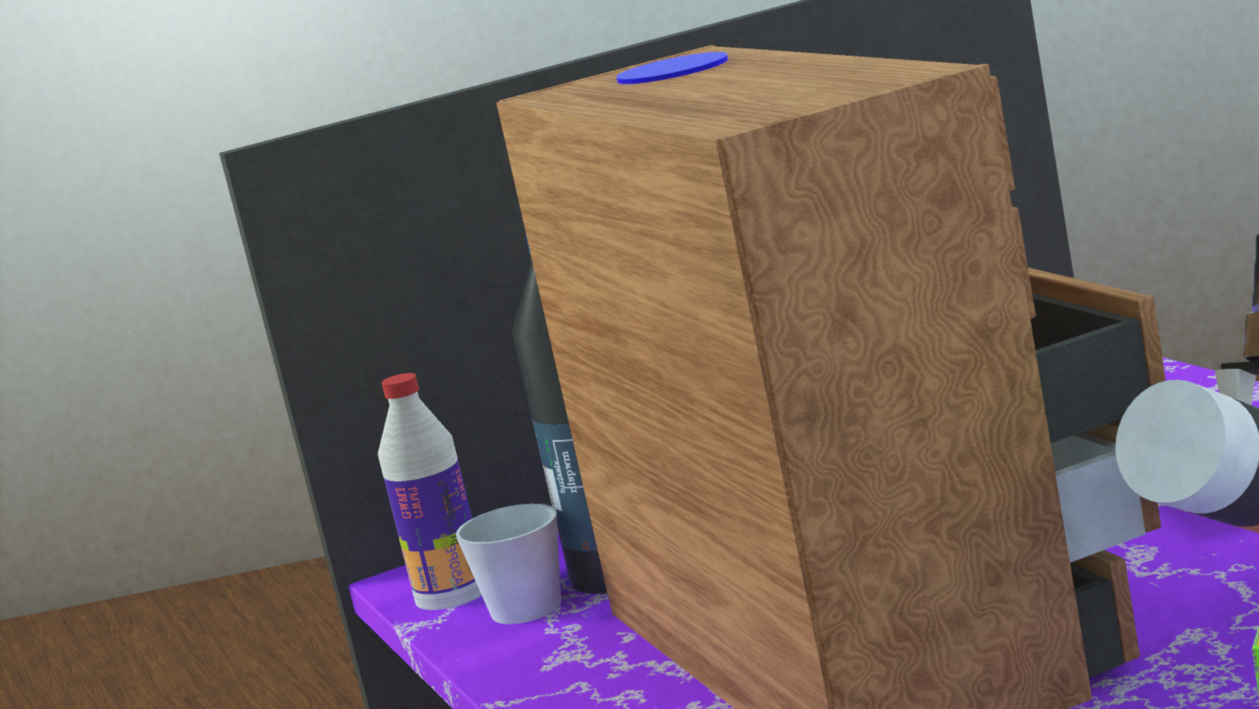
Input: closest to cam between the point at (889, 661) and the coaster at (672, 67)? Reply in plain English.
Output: Measured from the camera, the closer of the point at (889, 661) and the coaster at (672, 67) is the point at (889, 661).
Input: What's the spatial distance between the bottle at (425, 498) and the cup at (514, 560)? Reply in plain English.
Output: The bottle at (425, 498) and the cup at (514, 560) are 0.4 feet apart.
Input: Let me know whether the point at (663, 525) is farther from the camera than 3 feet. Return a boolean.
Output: true
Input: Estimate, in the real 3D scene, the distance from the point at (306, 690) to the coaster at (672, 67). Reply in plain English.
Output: The estimated distance from the coaster at (672, 67) to the point at (306, 690) is 8.8 feet.
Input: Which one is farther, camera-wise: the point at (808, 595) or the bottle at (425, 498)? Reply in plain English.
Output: Between the point at (808, 595) and the bottle at (425, 498), the one lying at greater depth is the bottle at (425, 498).
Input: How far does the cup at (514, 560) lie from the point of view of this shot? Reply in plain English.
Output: In this image, the depth of the cup at (514, 560) is roughly 5.6 feet.
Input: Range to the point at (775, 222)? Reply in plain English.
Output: The camera is separated from the point at (775, 222) by 4.1 feet.
